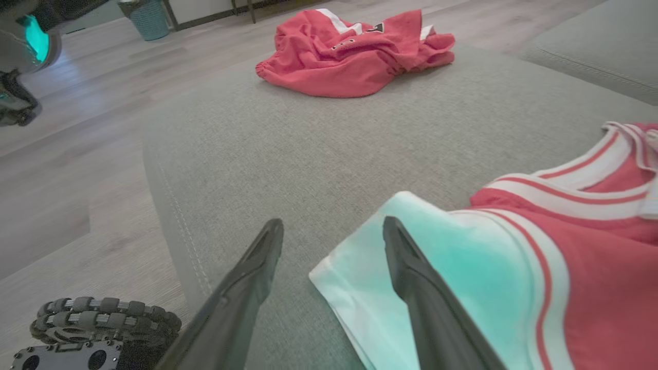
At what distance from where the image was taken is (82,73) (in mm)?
1475

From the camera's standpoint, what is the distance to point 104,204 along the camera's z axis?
0.744 m

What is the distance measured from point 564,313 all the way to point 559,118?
19.7 cm

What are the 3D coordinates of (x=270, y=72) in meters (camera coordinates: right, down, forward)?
(-0.072, -0.164, 0.310)

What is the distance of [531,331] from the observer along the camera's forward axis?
0.115 m

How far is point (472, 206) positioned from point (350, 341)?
0.110 m

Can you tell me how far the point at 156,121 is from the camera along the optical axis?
339 mm

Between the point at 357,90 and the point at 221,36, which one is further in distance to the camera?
the point at 221,36

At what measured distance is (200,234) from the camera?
212mm

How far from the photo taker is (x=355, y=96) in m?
0.274

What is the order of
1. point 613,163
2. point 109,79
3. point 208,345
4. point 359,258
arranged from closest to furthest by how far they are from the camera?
point 208,345, point 359,258, point 613,163, point 109,79

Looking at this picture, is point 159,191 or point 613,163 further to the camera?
point 159,191

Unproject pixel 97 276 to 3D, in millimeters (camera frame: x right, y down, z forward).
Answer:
(-564, 172, 598)

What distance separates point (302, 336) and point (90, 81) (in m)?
1.971

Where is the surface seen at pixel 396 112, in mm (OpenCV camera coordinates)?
(66, -92, 249)

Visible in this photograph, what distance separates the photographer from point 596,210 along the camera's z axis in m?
0.142

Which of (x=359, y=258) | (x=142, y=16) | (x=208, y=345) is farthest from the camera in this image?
(x=142, y=16)

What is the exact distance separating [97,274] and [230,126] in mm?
613

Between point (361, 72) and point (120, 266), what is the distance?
70.7cm

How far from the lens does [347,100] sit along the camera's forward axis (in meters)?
0.274

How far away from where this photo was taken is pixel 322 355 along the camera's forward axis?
0.464ft

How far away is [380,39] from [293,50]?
0.346ft
